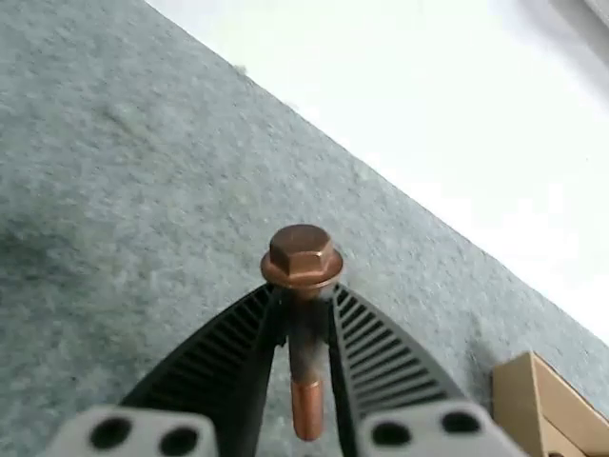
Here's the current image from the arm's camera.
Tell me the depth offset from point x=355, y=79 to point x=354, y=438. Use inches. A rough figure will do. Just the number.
-14
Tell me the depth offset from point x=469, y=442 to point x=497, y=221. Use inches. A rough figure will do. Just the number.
18
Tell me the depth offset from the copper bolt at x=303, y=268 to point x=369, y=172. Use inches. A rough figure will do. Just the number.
15
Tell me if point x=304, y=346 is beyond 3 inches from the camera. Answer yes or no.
yes
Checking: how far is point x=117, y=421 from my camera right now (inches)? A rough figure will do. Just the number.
3
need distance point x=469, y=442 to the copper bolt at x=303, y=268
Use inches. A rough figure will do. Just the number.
2
